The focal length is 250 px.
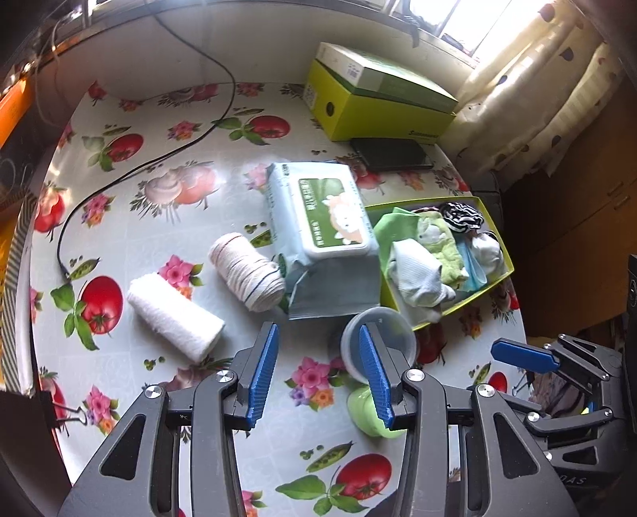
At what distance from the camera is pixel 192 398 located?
0.068m

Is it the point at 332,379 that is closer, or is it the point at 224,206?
the point at 332,379

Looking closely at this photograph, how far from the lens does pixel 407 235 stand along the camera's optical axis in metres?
0.282

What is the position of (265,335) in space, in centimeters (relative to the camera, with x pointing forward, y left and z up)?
(10.6, 2.3, -3.1)

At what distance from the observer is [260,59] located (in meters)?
0.329

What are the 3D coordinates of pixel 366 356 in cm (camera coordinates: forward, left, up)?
(10.2, -2.2, -4.0)

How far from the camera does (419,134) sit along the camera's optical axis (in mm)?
412

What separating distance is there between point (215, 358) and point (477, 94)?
69.9cm

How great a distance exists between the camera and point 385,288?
0.830ft

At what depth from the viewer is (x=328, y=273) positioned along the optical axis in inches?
8.55

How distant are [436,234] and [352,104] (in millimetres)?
222

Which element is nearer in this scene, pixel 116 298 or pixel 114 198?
pixel 116 298

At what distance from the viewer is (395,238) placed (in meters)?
0.284

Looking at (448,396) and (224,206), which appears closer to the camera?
(448,396)

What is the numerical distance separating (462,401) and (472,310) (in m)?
0.310

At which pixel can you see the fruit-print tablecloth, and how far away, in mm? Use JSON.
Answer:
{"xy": [167, 159], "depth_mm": 277}

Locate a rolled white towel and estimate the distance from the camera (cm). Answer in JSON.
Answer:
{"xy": [173, 316], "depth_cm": 19.2}

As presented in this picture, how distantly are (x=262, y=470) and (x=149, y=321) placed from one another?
185mm

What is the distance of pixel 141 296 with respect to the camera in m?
0.188
